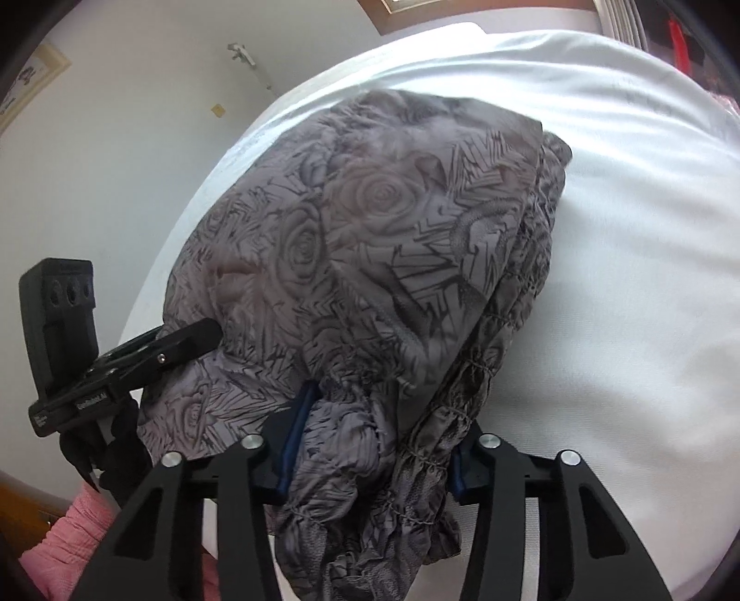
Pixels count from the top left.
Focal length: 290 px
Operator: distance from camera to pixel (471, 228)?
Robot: 8.1 centimeters.
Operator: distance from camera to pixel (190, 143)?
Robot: 113.5 centimeters.
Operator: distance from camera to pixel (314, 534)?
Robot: 6.1 centimeters.
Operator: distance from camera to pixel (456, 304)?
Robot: 8.0 centimeters.
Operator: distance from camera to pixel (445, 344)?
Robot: 8.0 centimeters.
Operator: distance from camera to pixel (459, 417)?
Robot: 7.8 centimeters.
